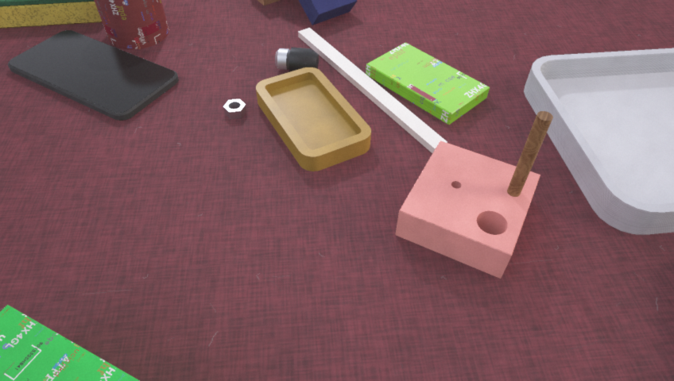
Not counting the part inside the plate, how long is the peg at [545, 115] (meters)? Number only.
0.066
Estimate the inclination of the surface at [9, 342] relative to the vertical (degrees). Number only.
90
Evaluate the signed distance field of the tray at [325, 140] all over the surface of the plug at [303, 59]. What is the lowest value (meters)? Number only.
0.004
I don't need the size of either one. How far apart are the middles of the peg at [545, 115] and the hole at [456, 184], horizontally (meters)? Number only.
0.038
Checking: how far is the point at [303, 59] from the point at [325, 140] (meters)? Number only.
0.099
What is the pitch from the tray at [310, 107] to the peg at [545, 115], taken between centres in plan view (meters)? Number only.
0.173
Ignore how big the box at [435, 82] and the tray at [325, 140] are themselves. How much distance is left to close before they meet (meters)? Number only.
0.044
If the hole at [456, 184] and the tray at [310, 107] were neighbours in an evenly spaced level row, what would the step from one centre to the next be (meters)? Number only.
0.140
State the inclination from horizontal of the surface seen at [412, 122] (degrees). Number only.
1
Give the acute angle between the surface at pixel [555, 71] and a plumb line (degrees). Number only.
0
